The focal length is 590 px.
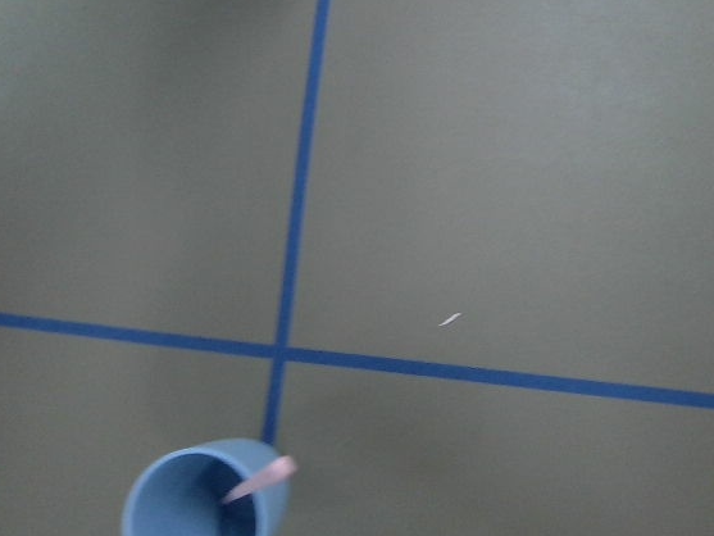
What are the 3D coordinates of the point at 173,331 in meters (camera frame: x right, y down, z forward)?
(-0.136, 0.047, 0.441)

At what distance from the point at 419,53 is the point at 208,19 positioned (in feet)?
0.56

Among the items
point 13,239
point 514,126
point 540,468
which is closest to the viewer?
point 540,468

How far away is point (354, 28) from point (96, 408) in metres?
0.35

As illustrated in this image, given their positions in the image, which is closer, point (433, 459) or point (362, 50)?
point (433, 459)

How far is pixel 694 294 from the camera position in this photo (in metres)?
0.41

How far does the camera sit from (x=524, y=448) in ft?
1.33

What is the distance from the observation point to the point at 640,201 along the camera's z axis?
41.9 centimetres

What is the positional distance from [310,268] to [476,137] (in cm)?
15.6

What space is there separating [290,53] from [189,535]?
1.143 ft

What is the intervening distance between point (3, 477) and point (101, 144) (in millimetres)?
262

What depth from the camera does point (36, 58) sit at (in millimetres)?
480

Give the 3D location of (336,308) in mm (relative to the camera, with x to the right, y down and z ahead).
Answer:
(-15, 29, 432)

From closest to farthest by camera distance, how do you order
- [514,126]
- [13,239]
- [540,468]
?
[540,468]
[514,126]
[13,239]

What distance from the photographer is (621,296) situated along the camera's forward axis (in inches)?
16.24

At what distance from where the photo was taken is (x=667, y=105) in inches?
16.73

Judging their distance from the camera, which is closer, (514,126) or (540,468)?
(540,468)

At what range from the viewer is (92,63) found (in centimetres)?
47.4

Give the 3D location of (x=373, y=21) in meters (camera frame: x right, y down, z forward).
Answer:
(0.013, -0.191, 0.455)

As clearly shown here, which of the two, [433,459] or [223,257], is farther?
[223,257]

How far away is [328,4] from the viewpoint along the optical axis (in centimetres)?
46.1

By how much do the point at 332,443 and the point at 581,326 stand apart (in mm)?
192

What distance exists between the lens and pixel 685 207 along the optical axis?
41.5cm
